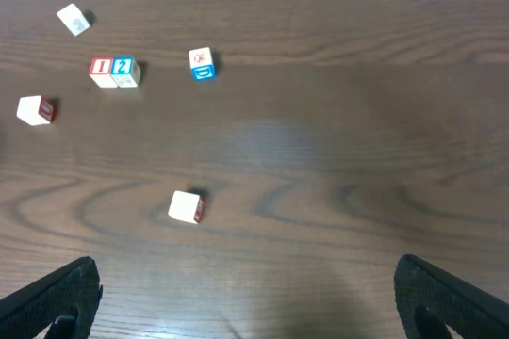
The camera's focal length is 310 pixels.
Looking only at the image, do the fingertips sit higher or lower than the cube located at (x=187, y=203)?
The fingertips are lower in the image.
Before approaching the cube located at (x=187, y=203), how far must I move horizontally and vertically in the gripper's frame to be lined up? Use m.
It's 0.066 m to the left and 0.114 m down.
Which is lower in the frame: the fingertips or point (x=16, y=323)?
In the frame, point (x=16, y=323) appears lower than the fingertips.
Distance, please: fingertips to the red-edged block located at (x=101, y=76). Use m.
Something like 0.424 m.
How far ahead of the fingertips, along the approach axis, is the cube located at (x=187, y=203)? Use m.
0.234 m from the fingertips.
